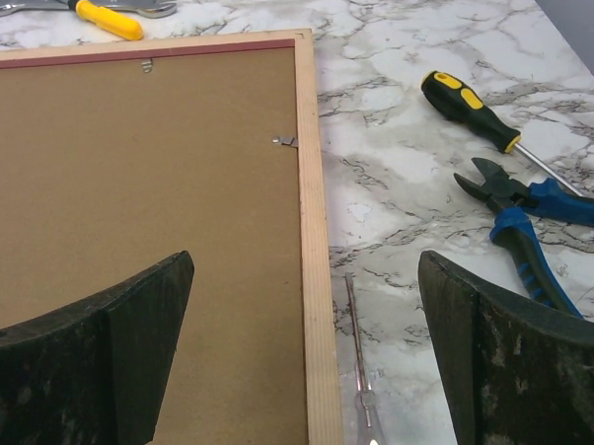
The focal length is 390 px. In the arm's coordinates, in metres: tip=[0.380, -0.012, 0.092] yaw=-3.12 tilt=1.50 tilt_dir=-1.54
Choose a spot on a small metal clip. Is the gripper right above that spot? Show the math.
Small metal clip: at (280, 139)
Going straight down, the gripper lands at: (312, 321)
Error right in the picture ≈ -0.023 m
Error up in the picture ≈ 0.134 m
Picture right, in the arm's axes = (cos(yaw), sin(yaw)) = (cos(-3.12), sin(-3.12)) = (-1.000, -0.022)
Picture up, in the arm's axes = (-sin(yaw), cos(yaw)) = (0.022, -1.000)
Move = error right × picture right + error up × picture up = -0.023 × (-1.000, -0.022) + 0.134 × (0.022, -1.000) = (0.026, -0.133) m
Goal = tip + move = (0.380, -0.012) + (0.026, -0.133) = (0.406, -0.145) m
Distance to move = √(0.026² + (-0.133)²) = 0.136 m
Lined up (within 0.02 m)? 0.136 ≥ 0.02, so no
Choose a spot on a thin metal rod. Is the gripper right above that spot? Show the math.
Thin metal rod: at (519, 148)
Going straight down, the gripper lands at: (312, 321)
Error right in the picture ≈ 0.144 m
Error up in the picture ≈ 0.121 m
Picture right, in the arm's axes = (cos(yaw), sin(yaw)) = (cos(-3.12), sin(-3.12)) = (-1.000, -0.022)
Picture up, in the arm's axes = (-sin(yaw), cos(yaw)) = (0.022, -1.000)
Move = error right × picture right + error up × picture up = 0.144 × (-1.000, -0.022) + 0.121 × (0.022, -1.000) = (-0.141, -0.124) m
Goal = tip + move = (0.380, -0.012) + (-0.141, -0.124) = (0.239, -0.136) m
Distance to move = √((-0.141)² + (-0.124)²) = 0.188 m
Lined up (within 0.02 m)? 0.188 ≥ 0.02, so no
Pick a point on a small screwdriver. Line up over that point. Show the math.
Small screwdriver: at (451, 97)
Going straight down, the gripper lands at: (312, 321)
Error right in the picture ≈ 0.101 m
Error up in the picture ≈ 0.161 m
Picture right, in the arm's axes = (cos(yaw), sin(yaw)) = (cos(-3.12), sin(-3.12)) = (-1.000, -0.022)
Picture up, in the arm's axes = (-sin(yaw), cos(yaw)) = (0.022, -1.000)
Move = error right × picture right + error up × picture up = 0.101 × (-1.000, -0.022) + 0.161 × (0.022, -1.000) = (-0.097, -0.163) m
Goal = tip + move = (0.380, -0.012) + (-0.097, -0.163) = (0.283, -0.175) m
Distance to move = √((-0.097)² + (-0.163)²) = 0.190 m
Already lined up (within 0.02 m)? 0.190 ≥ 0.02, so no
